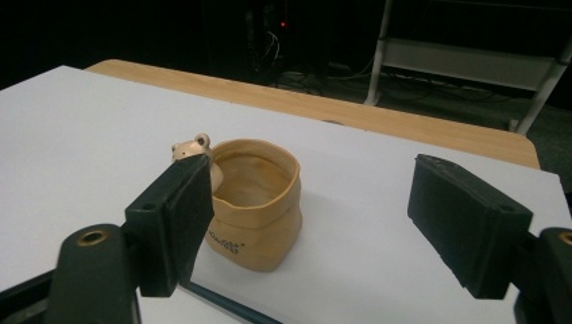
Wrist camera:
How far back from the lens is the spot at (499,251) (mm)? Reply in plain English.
The distance from the camera to the spot at (499,251) is 67mm.
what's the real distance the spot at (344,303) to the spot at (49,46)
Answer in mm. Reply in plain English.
The Euclidean distance from the spot at (344,303) to the spot at (49,46) measures 1149mm.
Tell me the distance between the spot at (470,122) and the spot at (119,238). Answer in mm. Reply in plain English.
A string stretched from the spot at (470,122) to the spot at (119,238) would measure 1860mm.
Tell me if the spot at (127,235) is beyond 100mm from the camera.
no
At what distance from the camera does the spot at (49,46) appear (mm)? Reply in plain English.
The estimated depth of the spot at (49,46) from the camera is 911mm.
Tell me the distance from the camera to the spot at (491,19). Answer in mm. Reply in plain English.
From the viewpoint of this photo, the spot at (491,19) is 1173mm away.
